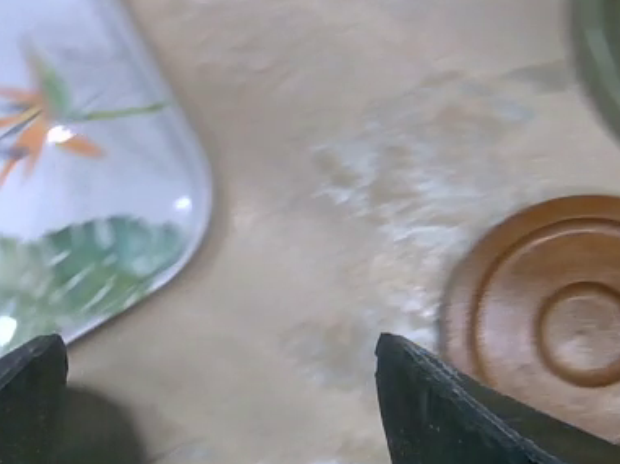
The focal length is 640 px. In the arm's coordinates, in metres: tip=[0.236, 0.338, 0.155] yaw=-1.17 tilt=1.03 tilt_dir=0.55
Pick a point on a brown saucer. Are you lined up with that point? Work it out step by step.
Brown saucer: at (589, 308)
Going straight down, the gripper lands at: (300, 356)
Offset right in the image ≈ 0.115 m
Offset up in the image ≈ 0.018 m
Image right, in the arm's axes = (cos(yaw), sin(yaw)) = (cos(-1.17), sin(-1.17)) = (0.390, -0.921)
Image up, in the arm's axes = (-sin(yaw), cos(yaw)) = (0.921, 0.390)
Move = offset right × image right + offset up × image up = 0.115 × (0.390, -0.921) + 0.018 × (0.921, 0.390) = (0.061, -0.099) m
New position = tip + move = (0.236, 0.338) + (0.061, -0.099) = (0.297, 0.239) m
Distance to move = √(0.061² + (-0.099)²) = 0.116 m
Lined up (within 0.02 m)? 0.116 ≥ 0.02, so no
